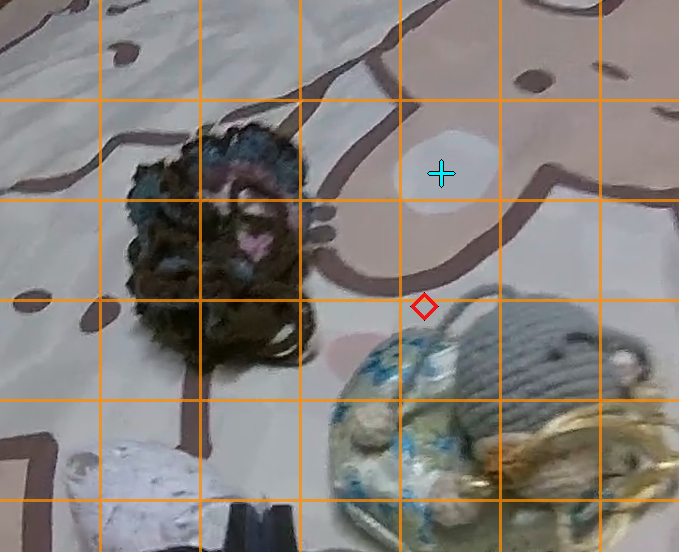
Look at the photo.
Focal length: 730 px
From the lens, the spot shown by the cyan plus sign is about 34.9 cm away.
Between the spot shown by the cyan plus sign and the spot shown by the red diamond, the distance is 8.4 cm.
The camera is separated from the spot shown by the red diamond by 29.4 cm.
